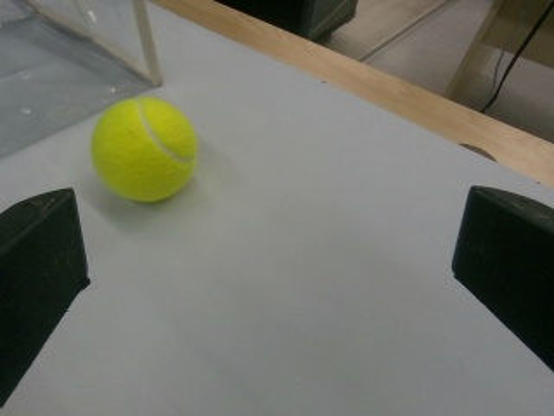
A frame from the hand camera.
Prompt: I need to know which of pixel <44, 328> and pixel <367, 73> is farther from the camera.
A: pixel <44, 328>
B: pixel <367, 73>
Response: B

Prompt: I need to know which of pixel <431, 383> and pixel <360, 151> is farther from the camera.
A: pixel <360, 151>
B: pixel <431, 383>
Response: A

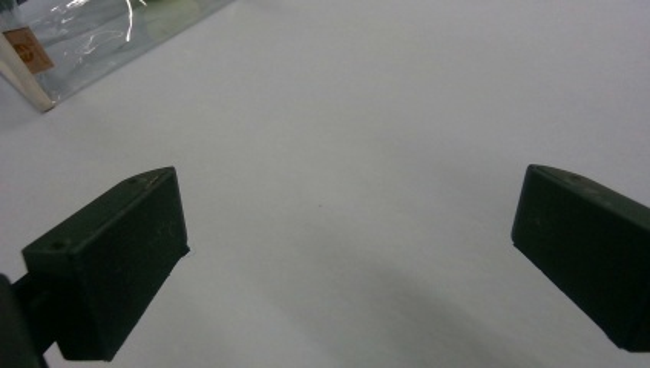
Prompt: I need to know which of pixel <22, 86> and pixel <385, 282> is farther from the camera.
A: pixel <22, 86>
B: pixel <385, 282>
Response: A

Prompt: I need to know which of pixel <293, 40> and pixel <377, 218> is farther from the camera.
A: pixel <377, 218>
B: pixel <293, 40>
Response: B

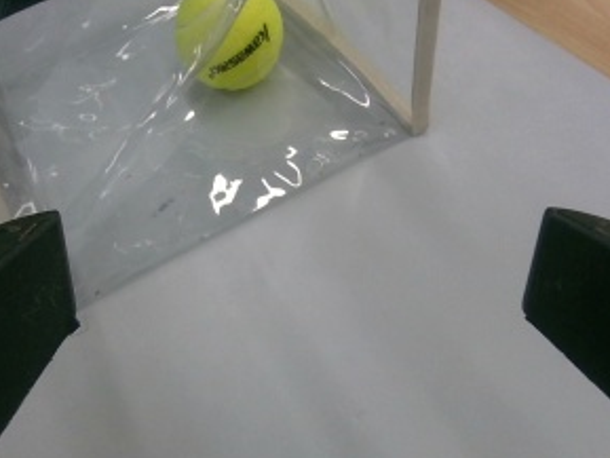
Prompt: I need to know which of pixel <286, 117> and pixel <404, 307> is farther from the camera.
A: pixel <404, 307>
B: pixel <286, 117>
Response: B

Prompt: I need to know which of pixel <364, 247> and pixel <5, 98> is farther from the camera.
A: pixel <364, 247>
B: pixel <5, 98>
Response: B

